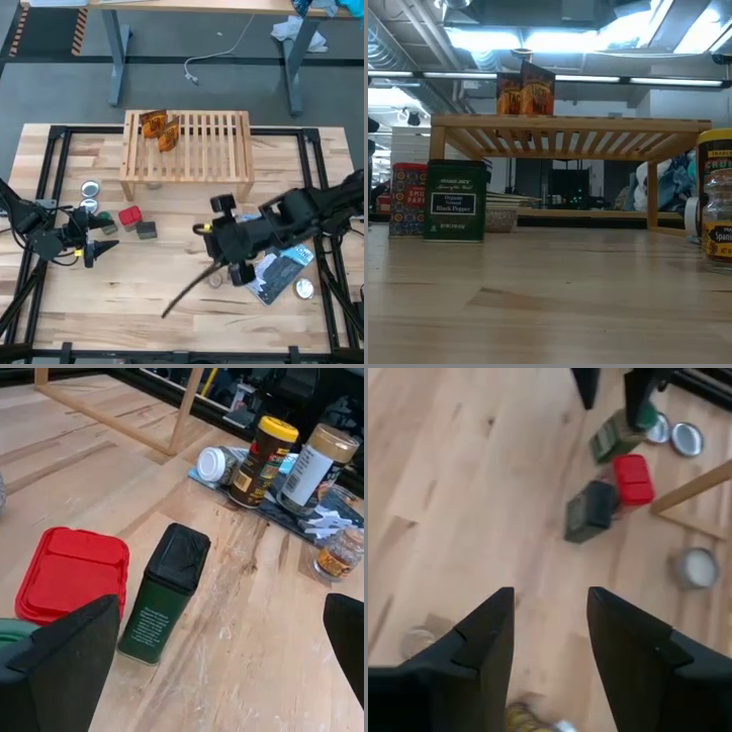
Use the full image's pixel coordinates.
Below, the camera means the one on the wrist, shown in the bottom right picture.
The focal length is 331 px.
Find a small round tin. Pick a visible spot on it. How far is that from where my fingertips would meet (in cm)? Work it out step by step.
Where the fingertips would meet: at (553, 605), depth ≈ 10.9 cm
Small round tin: at (695, 566), depth ≈ 46.6 cm
Ahead = object depth − fingertip depth = 46.6 − 10.9 = 35.7 cm
Right of the fingertips ≈ 23.6 cm
Down from the fingertips ≈ 0.6 cm
Straight-line distance = √(ahead² + right² + down²) = √(35.7² + 23.6² + 0.6²) = 42.8 cm
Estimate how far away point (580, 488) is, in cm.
48.2
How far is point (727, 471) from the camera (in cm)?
36.8
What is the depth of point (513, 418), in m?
0.48
